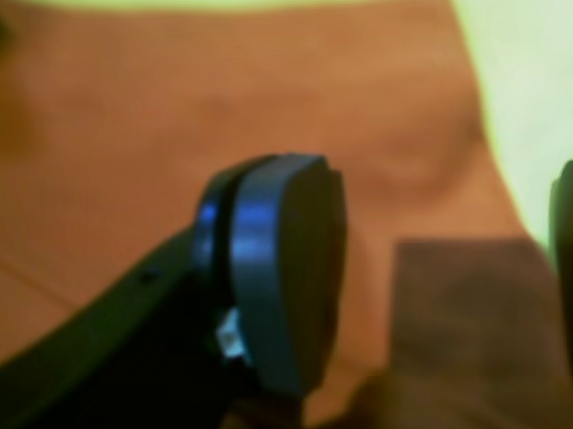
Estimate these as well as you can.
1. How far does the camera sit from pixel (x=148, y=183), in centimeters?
14.1 cm
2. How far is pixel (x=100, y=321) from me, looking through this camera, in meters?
0.078 m
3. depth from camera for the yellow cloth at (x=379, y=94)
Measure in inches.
5.2 in
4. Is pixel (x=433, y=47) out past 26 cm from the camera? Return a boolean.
false
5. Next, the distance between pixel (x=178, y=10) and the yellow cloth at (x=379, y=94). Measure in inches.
1.9 in
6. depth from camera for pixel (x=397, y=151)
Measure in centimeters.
13.2 cm
